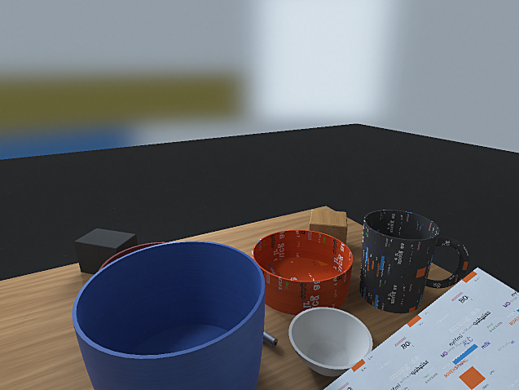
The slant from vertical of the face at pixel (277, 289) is 1 deg.
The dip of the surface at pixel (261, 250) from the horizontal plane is 89 deg.
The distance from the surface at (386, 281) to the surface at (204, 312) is 22.1 cm.
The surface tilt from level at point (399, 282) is 87 deg.
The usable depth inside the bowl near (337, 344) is 2.9 cm.
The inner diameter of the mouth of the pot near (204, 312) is 15.1 cm.
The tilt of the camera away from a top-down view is 69 deg.
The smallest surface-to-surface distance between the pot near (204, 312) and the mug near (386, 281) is 16.1 cm.
